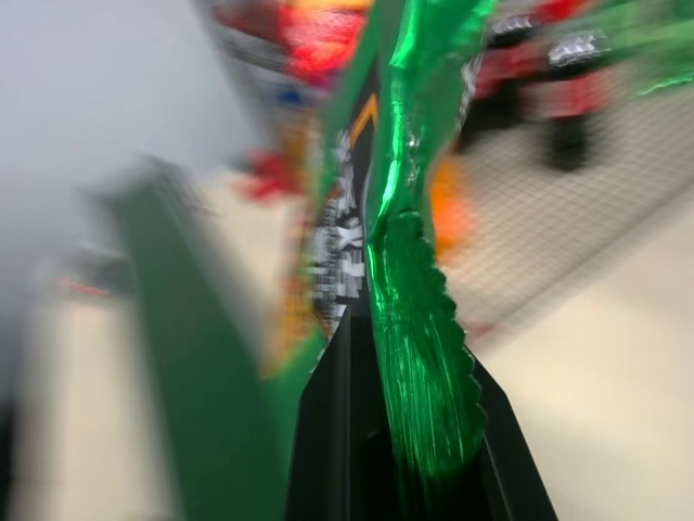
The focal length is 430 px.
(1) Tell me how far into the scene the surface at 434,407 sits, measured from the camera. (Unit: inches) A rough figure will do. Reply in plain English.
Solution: Around 2 in.
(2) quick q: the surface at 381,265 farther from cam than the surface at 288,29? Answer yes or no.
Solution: No
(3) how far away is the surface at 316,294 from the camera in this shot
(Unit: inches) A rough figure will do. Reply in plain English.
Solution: 6 in.
